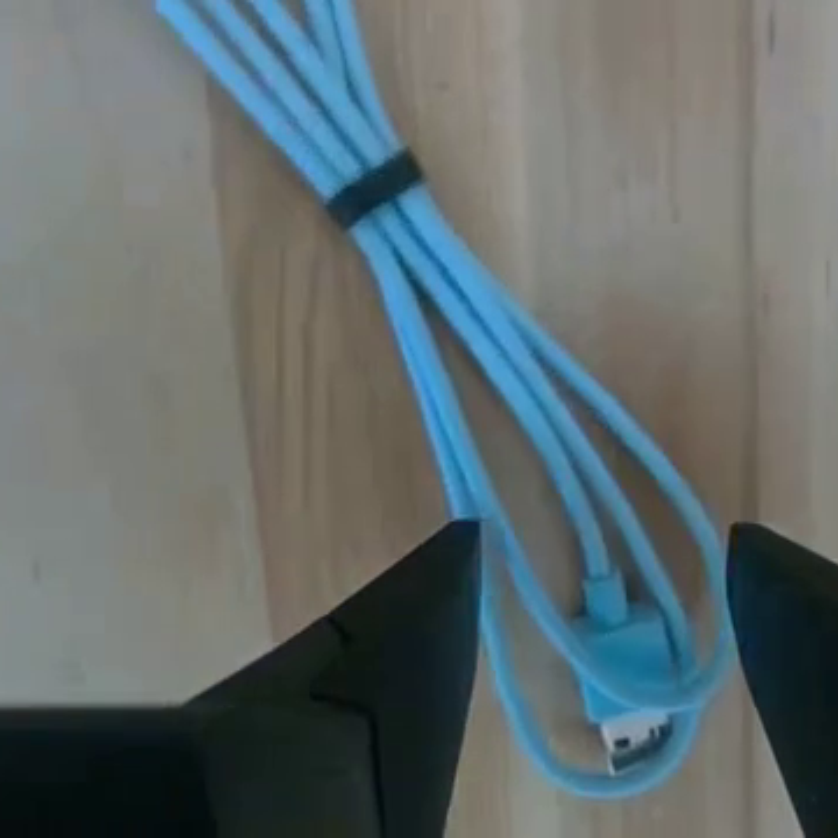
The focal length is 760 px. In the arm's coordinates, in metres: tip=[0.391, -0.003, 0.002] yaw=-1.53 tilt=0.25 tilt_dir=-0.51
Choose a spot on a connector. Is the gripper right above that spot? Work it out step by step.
Connector: at (622, 629)
Spot straight below the gripper: (596, 533)
Gap right in the image ~ 0.004 m
Gap up in the image ~ -0.016 m
Image right, in the arm's axes = (cos(yaw), sin(yaw)) = (cos(-1.53), sin(-1.53)) = (0.041, -0.999)
Image up, in the arm's axes = (-sin(yaw), cos(yaw)) = (0.999, 0.041)
Move = gap right * image right + gap up * image up = 0.004 * (0.041, -0.999) + (-0.016) * (0.999, 0.041) = (-0.016, -0.005) m
Goal = tip + move = (0.391, -0.003) + (-0.016, -0.005) = (0.375, -0.008) m
Distance to move = sqrt((-0.016)**2 + (-0.005)**2) = 0.017 m
Lined up (within 0.02 m)? 0.017 < 0.02, so yes
